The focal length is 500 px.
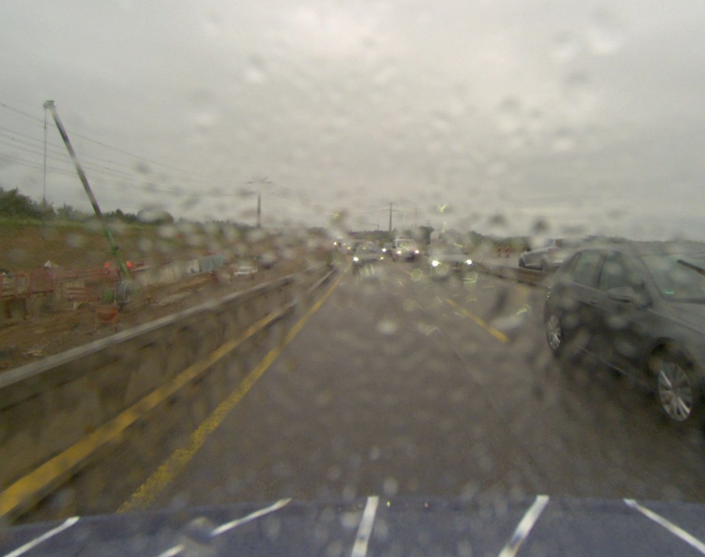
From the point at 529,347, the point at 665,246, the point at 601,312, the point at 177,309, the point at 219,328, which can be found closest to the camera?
the point at 601,312

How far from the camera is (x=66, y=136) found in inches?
1509

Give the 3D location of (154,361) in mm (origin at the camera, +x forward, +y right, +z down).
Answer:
(4889, -1847, 769)

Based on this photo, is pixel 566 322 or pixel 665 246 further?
pixel 665 246

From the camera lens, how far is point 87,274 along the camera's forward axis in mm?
57976

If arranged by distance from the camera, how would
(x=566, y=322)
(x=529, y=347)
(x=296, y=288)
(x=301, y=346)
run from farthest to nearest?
(x=296, y=288) → (x=301, y=346) → (x=529, y=347) → (x=566, y=322)

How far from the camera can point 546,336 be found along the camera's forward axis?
6393mm

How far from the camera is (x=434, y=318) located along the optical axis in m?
10.8

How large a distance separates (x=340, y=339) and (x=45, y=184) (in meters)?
35.7

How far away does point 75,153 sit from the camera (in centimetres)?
3938

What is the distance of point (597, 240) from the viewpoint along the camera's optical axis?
15274 mm

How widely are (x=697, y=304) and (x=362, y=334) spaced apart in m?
5.61

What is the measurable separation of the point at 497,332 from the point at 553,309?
270 cm

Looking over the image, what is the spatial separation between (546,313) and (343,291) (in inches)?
456

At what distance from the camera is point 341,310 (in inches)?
501

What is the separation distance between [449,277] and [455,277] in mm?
1269

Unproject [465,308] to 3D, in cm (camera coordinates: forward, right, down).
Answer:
(1219, 282, 72)

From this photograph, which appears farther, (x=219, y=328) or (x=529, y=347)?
(x=529, y=347)

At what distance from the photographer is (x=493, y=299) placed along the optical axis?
45.0 ft

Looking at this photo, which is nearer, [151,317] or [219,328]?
[219,328]

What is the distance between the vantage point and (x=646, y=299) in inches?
230

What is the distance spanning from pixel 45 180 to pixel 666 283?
40.3m

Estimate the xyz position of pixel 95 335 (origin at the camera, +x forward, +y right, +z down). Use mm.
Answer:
(33752, -16544, 3598)
